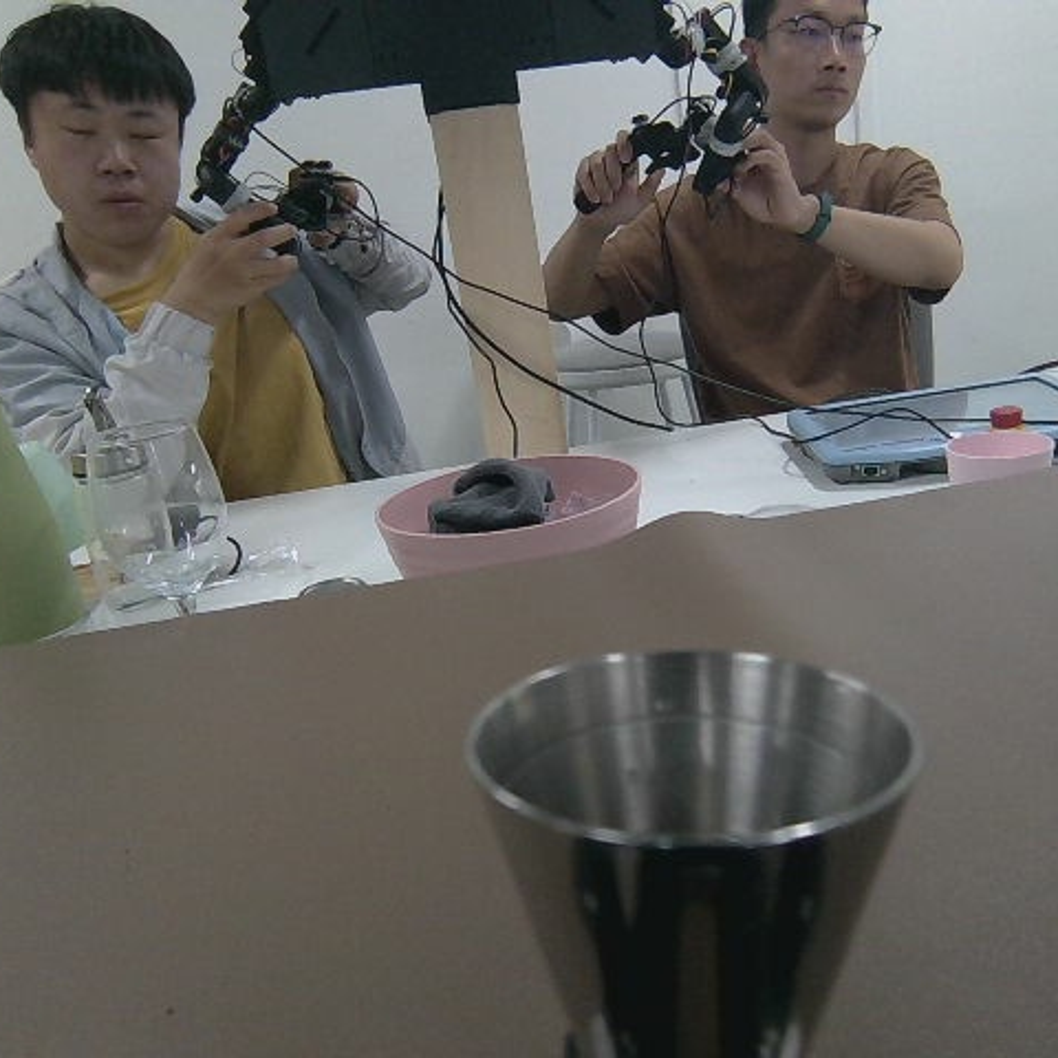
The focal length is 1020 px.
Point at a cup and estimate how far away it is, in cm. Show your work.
Pixel: (995, 452)
Edge pixels: (946, 461), (1055, 445)
Size in pixels = sqrt((1055 - 946)^2 + (461 - 445)^2) = 110 px
True size: about 8.3 cm
Depth = focal length * true size / size in pixels = 1020 * 8.3 / 110 = 77.0 cm
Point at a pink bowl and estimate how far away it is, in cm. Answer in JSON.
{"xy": [397, 516], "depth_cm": 76.2}
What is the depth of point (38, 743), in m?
0.445
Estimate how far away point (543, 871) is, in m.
0.188
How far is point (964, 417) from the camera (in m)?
1.046
